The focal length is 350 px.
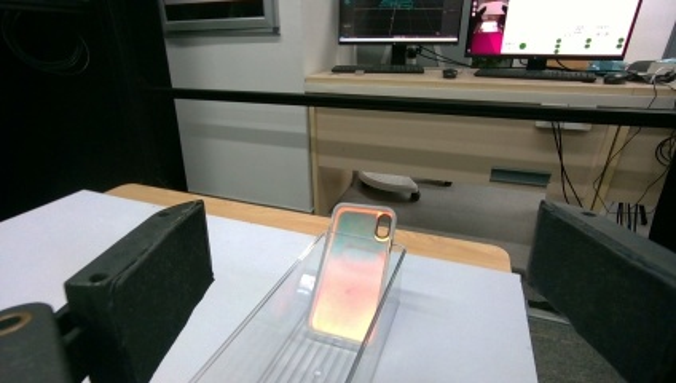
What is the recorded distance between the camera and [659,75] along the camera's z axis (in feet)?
4.09

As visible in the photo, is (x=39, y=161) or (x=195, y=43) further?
(x=195, y=43)

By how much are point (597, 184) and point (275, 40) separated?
1.42 m

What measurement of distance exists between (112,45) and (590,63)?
2.01 meters

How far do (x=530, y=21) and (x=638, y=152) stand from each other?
68.1 cm

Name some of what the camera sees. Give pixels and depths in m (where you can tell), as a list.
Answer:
- clear tray (263, 339)
- phone case (351, 276): 0.371 m

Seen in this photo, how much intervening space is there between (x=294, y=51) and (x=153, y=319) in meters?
1.56

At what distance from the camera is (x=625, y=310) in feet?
0.22

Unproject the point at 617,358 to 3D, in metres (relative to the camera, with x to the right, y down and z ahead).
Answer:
(0.056, 0.034, 0.069)

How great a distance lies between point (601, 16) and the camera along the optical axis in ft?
4.39

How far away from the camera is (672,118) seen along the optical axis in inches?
35.60

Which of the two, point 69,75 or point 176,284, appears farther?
point 69,75

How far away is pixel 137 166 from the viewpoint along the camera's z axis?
5.302 ft

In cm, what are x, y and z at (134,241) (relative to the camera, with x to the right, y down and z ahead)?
(-4.2, 1.1, 7.1)

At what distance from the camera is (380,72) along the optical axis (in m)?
1.63

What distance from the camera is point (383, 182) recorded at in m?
2.06

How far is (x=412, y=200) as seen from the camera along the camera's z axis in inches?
82.25

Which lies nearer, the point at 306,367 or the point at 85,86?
the point at 306,367
